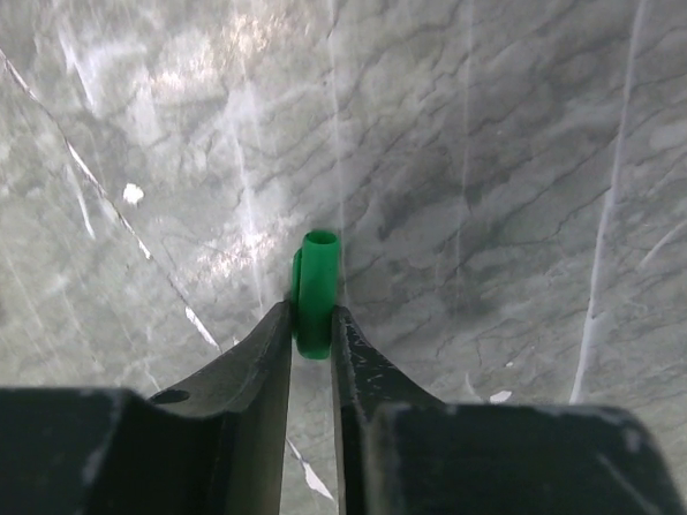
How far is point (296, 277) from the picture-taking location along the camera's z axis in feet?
0.474

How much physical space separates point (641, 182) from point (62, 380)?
21.3cm

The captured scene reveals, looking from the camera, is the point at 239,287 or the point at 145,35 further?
the point at 239,287

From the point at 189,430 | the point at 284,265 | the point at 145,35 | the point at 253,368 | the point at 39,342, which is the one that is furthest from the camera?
the point at 39,342

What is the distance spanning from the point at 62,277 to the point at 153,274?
34 millimetres

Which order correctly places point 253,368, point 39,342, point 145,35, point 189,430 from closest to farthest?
point 189,430 < point 253,368 < point 145,35 < point 39,342

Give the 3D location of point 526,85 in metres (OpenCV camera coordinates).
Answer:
(0.047, -0.044, 0.116)

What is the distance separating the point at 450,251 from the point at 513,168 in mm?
30

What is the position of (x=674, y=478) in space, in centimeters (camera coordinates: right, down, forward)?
(12.8, 8.6, 17.5)

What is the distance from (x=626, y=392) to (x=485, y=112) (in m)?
0.112

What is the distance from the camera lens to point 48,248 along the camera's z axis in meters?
0.149

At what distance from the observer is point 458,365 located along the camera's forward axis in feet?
0.519

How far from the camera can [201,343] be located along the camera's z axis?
163 mm

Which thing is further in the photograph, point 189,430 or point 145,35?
point 145,35

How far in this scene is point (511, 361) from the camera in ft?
0.511

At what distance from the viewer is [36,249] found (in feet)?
0.490

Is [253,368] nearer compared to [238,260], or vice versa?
[253,368]

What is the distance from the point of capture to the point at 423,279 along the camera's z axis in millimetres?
144

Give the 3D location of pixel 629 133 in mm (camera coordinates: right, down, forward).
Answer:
(75, -33, 119)

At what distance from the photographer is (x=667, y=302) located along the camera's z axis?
0.141 m

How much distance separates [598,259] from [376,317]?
0.230 feet

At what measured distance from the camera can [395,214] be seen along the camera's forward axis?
134 mm
